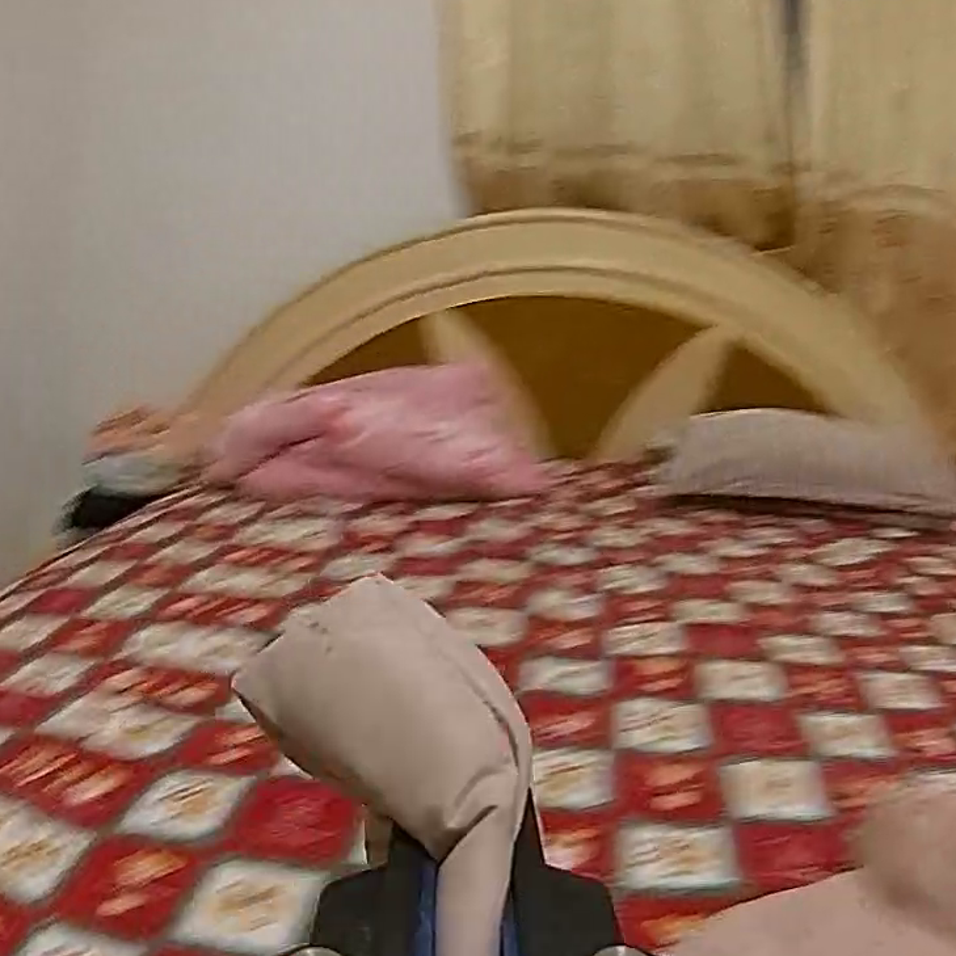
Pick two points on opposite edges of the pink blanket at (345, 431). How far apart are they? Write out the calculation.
Physical span ≈ 54.1 cm
Edges: (217, 433), (507, 430)
Apparent span = √((507 − 217)² + (433 − 430)²) = 290 px
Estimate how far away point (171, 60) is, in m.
1.566
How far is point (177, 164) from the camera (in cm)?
165.6
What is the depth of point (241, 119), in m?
1.603
